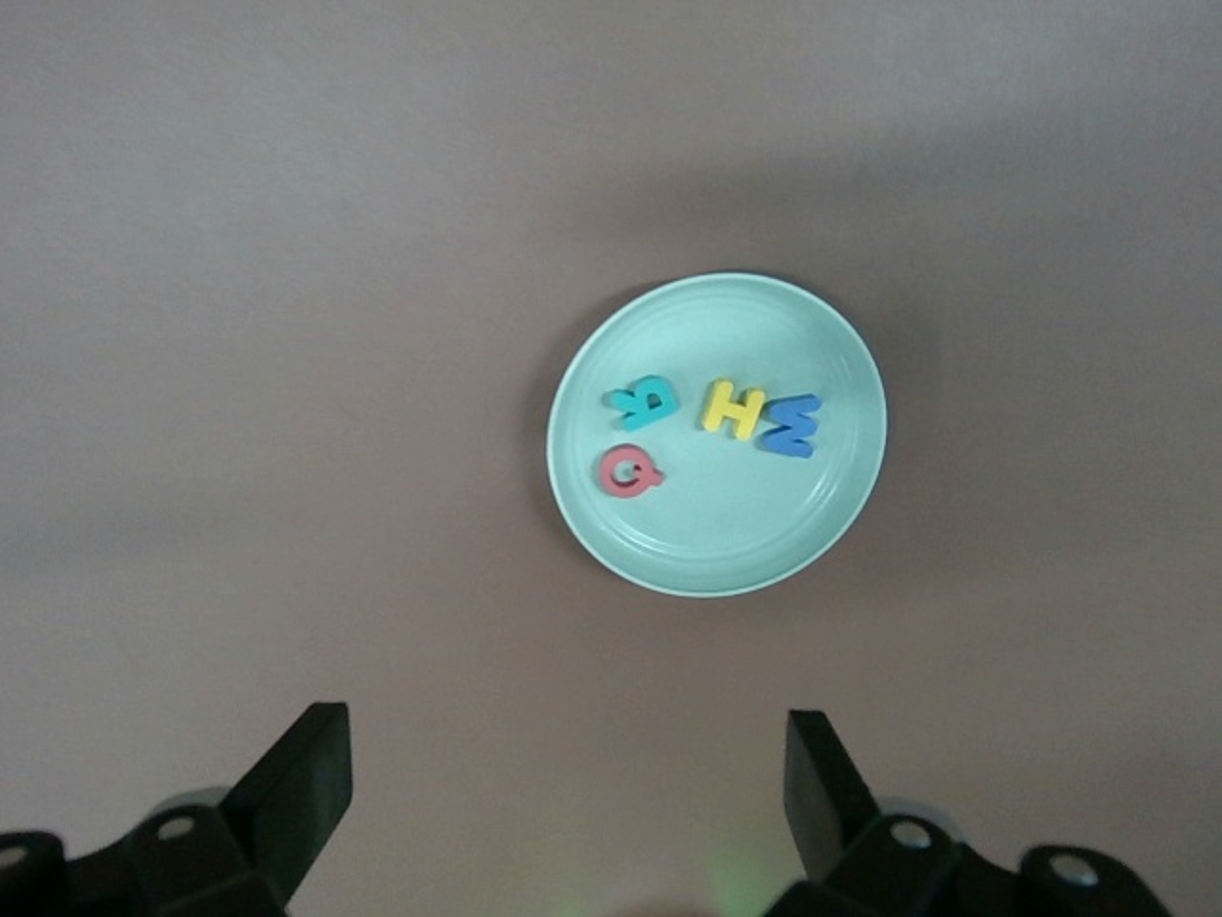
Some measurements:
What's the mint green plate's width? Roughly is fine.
Something like 198 mm.
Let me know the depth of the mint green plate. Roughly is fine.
It's 472 mm away.
